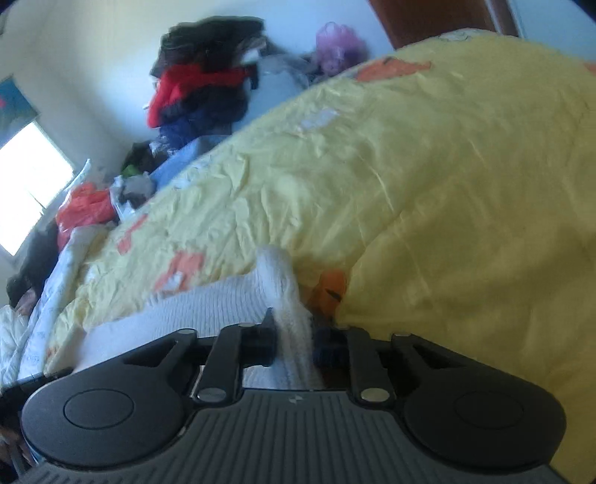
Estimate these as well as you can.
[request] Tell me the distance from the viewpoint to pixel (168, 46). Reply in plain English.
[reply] Pixel (168, 46) lies at roughly 125 cm from the camera.
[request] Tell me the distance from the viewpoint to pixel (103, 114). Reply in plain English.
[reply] Pixel (103, 114) lies at roughly 205 cm from the camera.
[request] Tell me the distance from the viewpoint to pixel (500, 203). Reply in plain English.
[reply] Pixel (500, 203) lies at roughly 13 cm from the camera.
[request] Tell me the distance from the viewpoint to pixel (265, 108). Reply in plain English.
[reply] Pixel (265, 108) lies at roughly 142 cm from the camera.
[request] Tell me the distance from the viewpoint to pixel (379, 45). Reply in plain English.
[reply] Pixel (379, 45) lies at roughly 148 cm from the camera.
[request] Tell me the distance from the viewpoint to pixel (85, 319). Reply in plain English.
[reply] Pixel (85, 319) lies at roughly 40 cm from the camera.
